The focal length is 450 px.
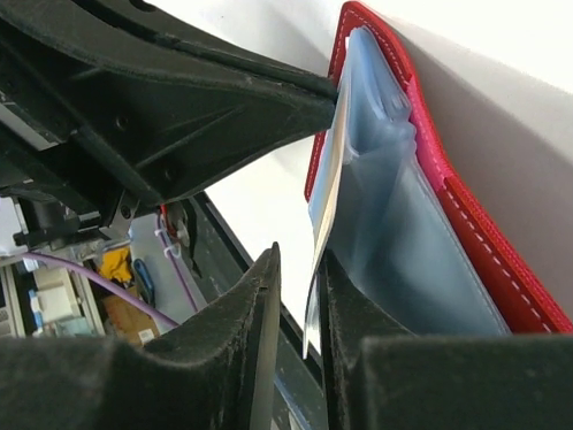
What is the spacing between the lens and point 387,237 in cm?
13.5

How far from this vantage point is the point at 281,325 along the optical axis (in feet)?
1.11

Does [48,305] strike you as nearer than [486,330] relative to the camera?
No

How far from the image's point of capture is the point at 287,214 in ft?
0.88

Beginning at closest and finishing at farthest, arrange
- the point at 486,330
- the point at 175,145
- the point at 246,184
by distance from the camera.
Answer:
the point at 486,330 < the point at 175,145 < the point at 246,184

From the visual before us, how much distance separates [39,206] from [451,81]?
16.33 inches

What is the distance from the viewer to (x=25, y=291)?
7.826 feet

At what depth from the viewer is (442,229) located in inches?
4.52

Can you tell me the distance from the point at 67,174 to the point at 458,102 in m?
0.14

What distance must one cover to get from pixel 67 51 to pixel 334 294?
0.11 m

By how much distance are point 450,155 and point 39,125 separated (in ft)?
0.43

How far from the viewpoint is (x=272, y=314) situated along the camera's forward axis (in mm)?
116

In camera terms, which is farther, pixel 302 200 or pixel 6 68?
pixel 302 200

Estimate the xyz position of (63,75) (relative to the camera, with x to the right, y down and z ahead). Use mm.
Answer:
(-71, -45, 146)

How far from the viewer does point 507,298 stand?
10.4cm

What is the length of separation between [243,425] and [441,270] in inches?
2.60

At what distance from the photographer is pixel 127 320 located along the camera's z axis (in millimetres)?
2512

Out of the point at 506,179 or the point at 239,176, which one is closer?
the point at 506,179

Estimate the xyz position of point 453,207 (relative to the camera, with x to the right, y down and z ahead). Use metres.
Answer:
(0.044, -0.002, 0.115)

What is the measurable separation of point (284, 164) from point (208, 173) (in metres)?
0.07

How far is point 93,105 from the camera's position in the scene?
154 millimetres

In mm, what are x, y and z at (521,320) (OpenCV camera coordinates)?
(54, 24, 101)

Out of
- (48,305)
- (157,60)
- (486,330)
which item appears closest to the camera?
(486,330)
